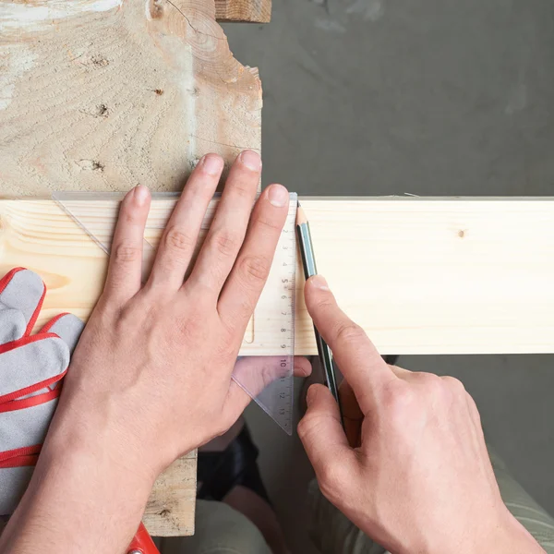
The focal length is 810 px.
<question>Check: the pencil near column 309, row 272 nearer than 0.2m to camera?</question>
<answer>no</answer>
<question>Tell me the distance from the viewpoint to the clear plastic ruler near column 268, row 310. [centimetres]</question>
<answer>49.7cm</answer>
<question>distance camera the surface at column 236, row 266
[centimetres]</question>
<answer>47.7cm</answer>
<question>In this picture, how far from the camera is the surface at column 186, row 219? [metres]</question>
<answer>0.470m</answer>
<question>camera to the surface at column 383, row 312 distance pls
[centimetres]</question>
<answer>49.7cm</answer>
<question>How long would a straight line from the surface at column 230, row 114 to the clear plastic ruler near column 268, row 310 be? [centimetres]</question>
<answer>12.1cm</answer>
